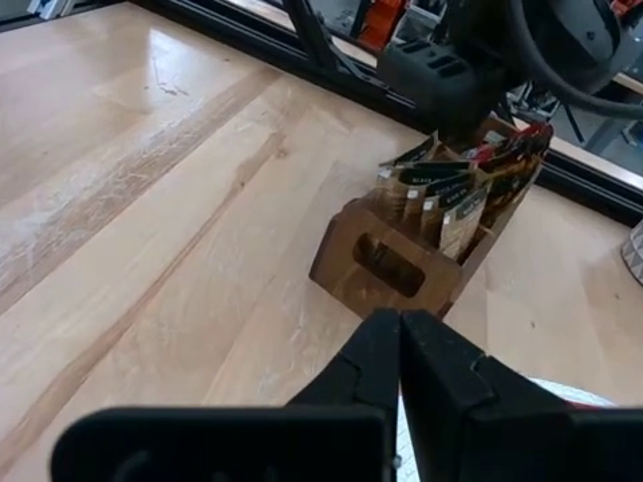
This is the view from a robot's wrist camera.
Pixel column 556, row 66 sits 9.3 inches from the camera.
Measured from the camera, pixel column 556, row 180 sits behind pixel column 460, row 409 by 15.5 inches.
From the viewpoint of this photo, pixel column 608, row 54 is 9.3 inches away.
